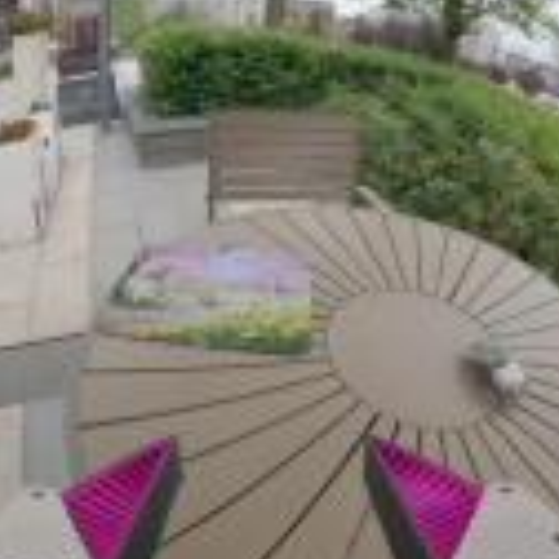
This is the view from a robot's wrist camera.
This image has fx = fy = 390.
Q1. the depth at pixel (x=414, y=24)? (in meters) A rough figure will do.
A1. Close to 5.1 m.

Q2. From this vantage point, how far off is pixel (x=55, y=135)? (in meters) A rough figure will do.
A2. Estimated at 2.9 m.

Q3. What's the depth of pixel (x=263, y=51) in this frame? (in meters) A rough figure will do.
A3. That's 3.2 m.

Q4. Tell me the distance between the camera and pixel (x=326, y=317). (in meters) A rough figure will do.
A4. About 0.5 m.

Q5. What's the length of the vector from pixel (x=419, y=122) to pixel (x=55, y=135)? (in meters) A rough figure will do.
A5. About 3.1 m apart.

Q6. I need to know which is nearer the camera, pixel (x=419, y=122) or pixel (x=485, y=516).
A6. pixel (x=485, y=516)

Q7. I'm wondering how far pixel (x=326, y=317) is from pixel (x=263, y=51). (in meters) A rough figure will do.
A7. Looks like 3.5 m.

